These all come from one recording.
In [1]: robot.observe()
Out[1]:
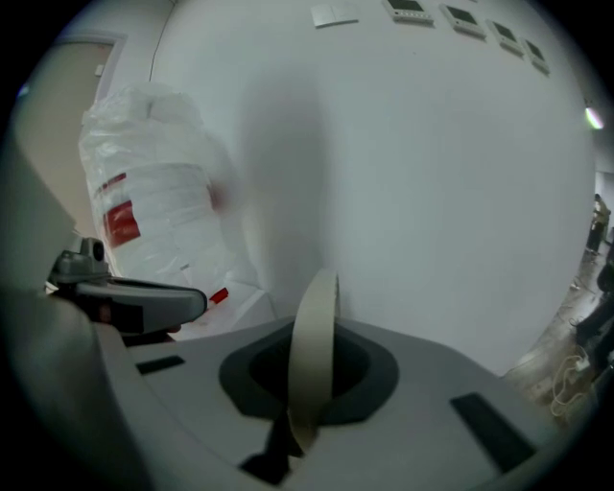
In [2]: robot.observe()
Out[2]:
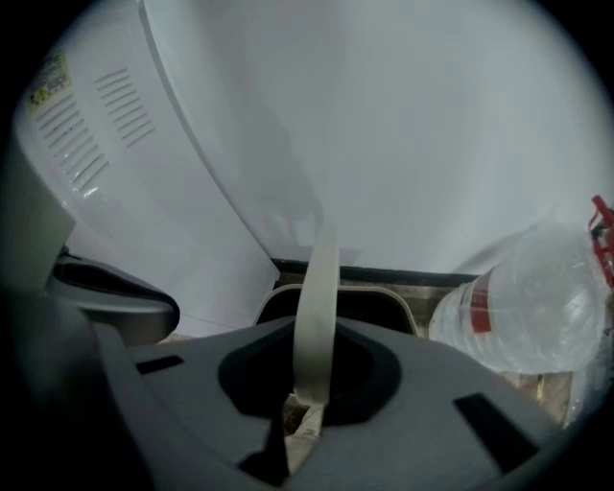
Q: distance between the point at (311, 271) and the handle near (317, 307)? Around 2.6 cm.
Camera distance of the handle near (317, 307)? I'd say 8.0 cm.
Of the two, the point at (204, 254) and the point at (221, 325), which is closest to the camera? The point at (204, 254), I think.
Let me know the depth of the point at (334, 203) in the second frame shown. Close to 26.1 cm.
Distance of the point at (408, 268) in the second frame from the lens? 38.7 cm or so.
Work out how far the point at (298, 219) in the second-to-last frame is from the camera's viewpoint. That's 27.1 cm.
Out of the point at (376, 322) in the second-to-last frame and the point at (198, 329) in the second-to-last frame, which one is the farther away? The point at (376, 322) in the second-to-last frame is the farther one.
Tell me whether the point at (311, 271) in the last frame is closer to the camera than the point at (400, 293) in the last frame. Yes.
